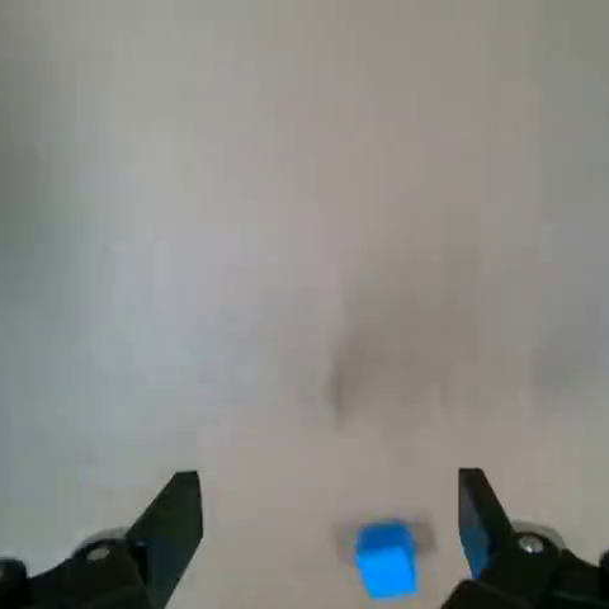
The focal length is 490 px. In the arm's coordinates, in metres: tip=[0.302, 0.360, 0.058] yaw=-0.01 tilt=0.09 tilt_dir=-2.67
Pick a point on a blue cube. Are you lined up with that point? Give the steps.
Blue cube: at (386, 546)
Going straight down, the gripper lands at: (352, 413)
Error right in the picture ~ 0.016 m
Error up in the picture ~ -0.057 m
Picture right, in the arm's axes = (cos(yaw), sin(yaw)) = (cos(-0.01), sin(-0.01)) = (1.000, -0.010)
Picture up, in the arm's axes = (-sin(yaw), cos(yaw)) = (0.010, 1.000)
Move = error right * picture right + error up * picture up = 0.016 * (1.000, -0.010) + (-0.057) * (0.010, 1.000) = (0.015, -0.057) m
New position = tip + move = (0.302, 0.360) + (0.015, -0.057) = (0.317, 0.303) m
Length of the move = sqrt(0.015**2 + (-0.057)**2) = 0.059 m
Lined up (within 0.02 m)? 0.059 >= 0.02, so no
